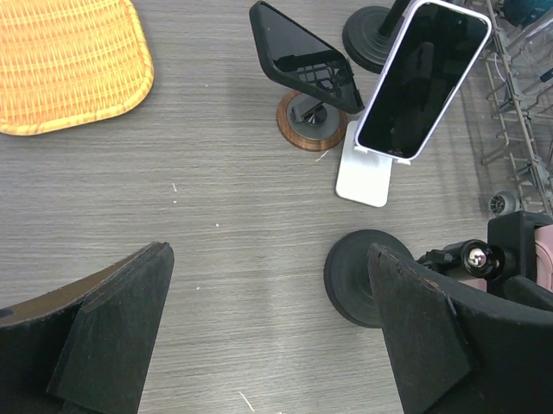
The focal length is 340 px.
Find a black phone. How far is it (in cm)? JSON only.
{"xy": [442, 36], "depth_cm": 30.1}
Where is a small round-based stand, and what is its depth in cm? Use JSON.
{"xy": [312, 124], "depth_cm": 42.9}
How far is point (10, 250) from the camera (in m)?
0.348
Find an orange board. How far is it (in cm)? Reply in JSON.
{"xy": [75, 59], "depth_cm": 41.3}
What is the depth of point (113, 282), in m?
0.096
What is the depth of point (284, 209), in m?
0.403
